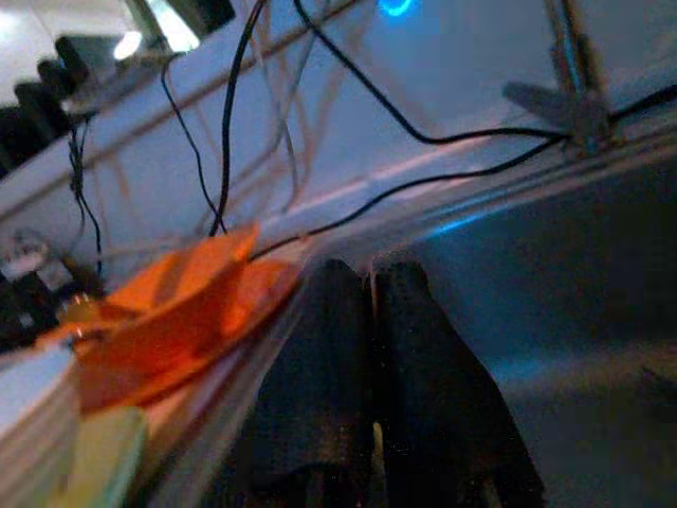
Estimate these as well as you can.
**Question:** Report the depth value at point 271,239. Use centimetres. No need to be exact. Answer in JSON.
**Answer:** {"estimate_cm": 53}

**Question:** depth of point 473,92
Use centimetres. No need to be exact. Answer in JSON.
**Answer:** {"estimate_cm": 40}

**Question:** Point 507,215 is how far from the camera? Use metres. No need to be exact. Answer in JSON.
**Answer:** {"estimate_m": 0.35}

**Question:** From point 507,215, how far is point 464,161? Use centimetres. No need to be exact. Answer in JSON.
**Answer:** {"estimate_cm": 9}

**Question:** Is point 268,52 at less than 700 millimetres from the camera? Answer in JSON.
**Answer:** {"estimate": true}

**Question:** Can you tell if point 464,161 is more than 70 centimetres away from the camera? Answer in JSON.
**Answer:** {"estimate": false}

